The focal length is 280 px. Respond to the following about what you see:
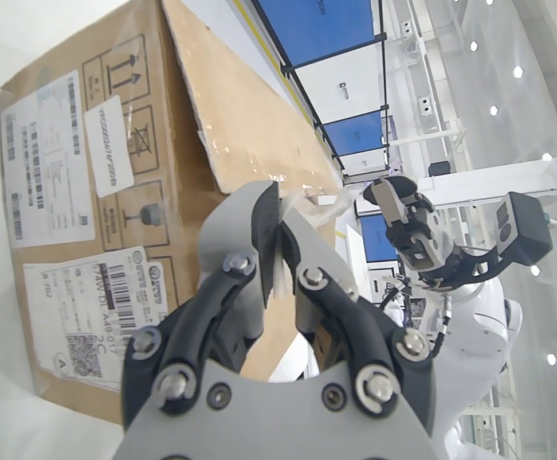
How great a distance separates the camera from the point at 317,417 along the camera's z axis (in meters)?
0.057

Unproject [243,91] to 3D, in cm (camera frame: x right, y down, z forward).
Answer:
(-2.5, -10.0, 18.8)

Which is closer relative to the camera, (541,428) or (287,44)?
(287,44)

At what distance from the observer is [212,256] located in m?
0.100

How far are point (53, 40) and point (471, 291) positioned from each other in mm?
509

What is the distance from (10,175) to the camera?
0.183m

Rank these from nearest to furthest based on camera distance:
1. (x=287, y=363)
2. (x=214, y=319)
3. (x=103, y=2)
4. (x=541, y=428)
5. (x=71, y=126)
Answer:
(x=214, y=319), (x=71, y=126), (x=103, y=2), (x=287, y=363), (x=541, y=428)

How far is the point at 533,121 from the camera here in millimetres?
4518

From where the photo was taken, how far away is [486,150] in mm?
5469

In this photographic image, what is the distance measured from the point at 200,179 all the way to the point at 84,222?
0.250 feet

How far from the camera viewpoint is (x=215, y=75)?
15.1 cm

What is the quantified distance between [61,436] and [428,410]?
284 mm

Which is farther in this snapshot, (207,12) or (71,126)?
(207,12)

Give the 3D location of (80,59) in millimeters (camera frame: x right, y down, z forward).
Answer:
(-115, -98, 143)

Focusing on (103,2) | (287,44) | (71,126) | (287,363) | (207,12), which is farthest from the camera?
(287,44)

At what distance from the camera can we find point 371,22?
2.325 meters

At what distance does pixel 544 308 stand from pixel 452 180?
3.056m

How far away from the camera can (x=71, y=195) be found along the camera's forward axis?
157 mm

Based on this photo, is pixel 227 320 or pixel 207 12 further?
pixel 207 12

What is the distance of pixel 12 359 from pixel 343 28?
10.131 ft

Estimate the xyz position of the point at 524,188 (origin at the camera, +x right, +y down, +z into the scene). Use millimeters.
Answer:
(4123, -679, 4367)

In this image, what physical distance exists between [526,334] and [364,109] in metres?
5.454

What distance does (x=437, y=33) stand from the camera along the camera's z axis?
18.021 feet
